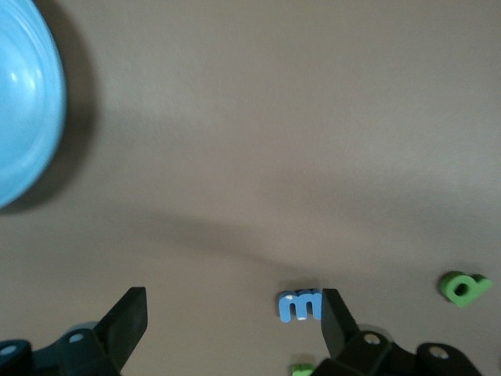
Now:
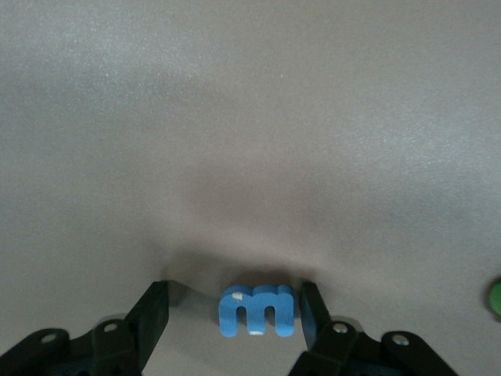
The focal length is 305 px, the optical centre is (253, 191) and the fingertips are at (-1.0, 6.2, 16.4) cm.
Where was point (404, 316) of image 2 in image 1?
[390, 303]
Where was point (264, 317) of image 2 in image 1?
[306, 309]
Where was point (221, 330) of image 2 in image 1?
[280, 318]
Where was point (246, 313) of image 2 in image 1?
[295, 307]
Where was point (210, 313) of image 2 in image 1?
[273, 308]
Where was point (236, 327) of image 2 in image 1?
[290, 316]
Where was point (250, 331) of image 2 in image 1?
[298, 318]
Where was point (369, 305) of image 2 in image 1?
[368, 297]
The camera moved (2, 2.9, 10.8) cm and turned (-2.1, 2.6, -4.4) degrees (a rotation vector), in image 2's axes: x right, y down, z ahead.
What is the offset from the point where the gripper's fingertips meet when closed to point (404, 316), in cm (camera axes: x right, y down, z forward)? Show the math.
In image 1: (390, 303)
Lens distortion: small
With the camera's turn undone = (390, 303) rotated by (2.1, -2.6, 4.4) degrees = (364, 298)
Parallax in x = 364 − 404 = -40 px
Pixels from centre = 364 − 253 = 111 px
Depth = (focal length × move right − pixels from centre × move ahead) / parallax = (305 × 2 − 111 × 10.8) / (-40) = (610 − 1198.8) / (-40) = -588.8 / (-40) = 14.7 cm
Right of the camera = (x − centre x) × depth / focal length = (404 − 253) × 14.7 / 305 = 7.3 cm
Down from the camera = (y − centre y) × depth / focal length = (316 − 191) × 14.7 / 305 = 6.0 cm
Offset = (right, down, depth) − fingertips = (7.3, 6.0, 14.7) − (-1.0, 6.2, 16.4) = (8.3, -0.2, -1.7) cm
Between the fingers? no
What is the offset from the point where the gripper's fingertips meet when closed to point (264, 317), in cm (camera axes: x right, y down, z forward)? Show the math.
In image 1: (306, 309)
Lens distortion: small
With the camera's turn undone = (306, 309) rotated by (2.1, -2.6, 4.4) degrees = (283, 299)
Parallax in x = 283 − 264 = 19 px
Pixels from centre = 283 − 253 = 30 px
Depth = (focal length × move right − pixels from centre × move ahead) / parallax = (305 × 2 − 30 × 10.8) / 19 = (610 − 324) / 19 = 286 / 19 = 15.1 cm
Right of the camera = (x − centre x) × depth / focal length = (264 − 253) × 15.1 / 305 = 0.5 cm
Down from the camera = (y − centre y) × depth / focal length = (317 − 191) × 15.1 / 305 = 6.2 cm
Offset = (right, down, depth) − fingertips = (0.5, 6.2, 15.1) − (-1.0, 6.2, 16.4) = (1.5, 0.0, -1.3) cm
Between the fingers? yes
